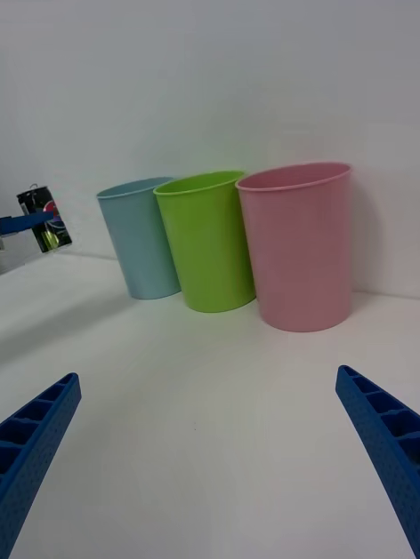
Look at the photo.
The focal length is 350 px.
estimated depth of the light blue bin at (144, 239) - 65 centimeters
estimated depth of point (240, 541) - 29 centimeters
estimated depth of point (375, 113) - 44 centimeters
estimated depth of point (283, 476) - 33 centimeters
